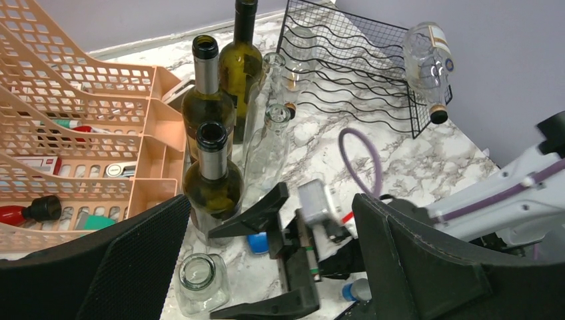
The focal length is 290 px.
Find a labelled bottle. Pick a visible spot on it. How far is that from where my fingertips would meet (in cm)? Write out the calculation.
Where the fingertips would meet: pixel (271, 200), depth ≈ 14.9 cm
Labelled bottle: pixel (206, 103), depth ≈ 37.9 cm
Forward = object depth - fingertip depth = 37.9 - 14.9 = 23.0 cm
Right of the fingertips ≈ -9.6 cm
Down from the fingertips ≈ -9.8 cm
Distance = sqrt(forward^2 + right^2 + down^2) = sqrt(23.0^2 + (-9.6)^2 + (-9.8)^2) = 26.8 cm
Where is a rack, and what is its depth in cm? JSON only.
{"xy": [360, 78], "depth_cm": 77.4}
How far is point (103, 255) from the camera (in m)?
0.077
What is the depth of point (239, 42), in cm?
41.7
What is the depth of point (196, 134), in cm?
25.9
